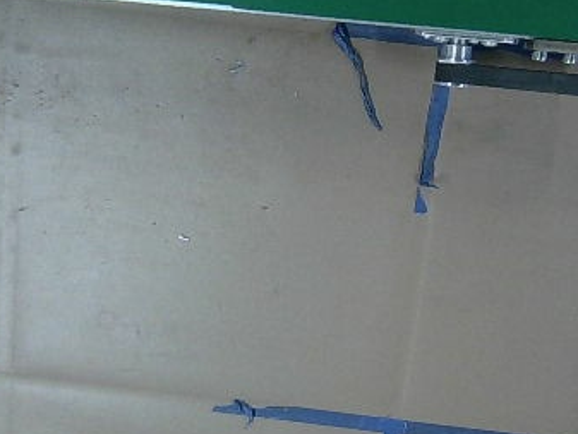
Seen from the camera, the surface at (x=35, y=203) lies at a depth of 19.3 in.
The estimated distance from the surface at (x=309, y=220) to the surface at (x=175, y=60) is 4.7 in.
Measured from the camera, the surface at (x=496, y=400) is 19.2 in away.
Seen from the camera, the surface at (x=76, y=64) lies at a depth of 18.5 in.
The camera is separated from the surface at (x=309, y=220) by 18.7 in.
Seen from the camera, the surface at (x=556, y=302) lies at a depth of 18.5 in.
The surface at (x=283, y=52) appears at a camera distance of 17.9 in.
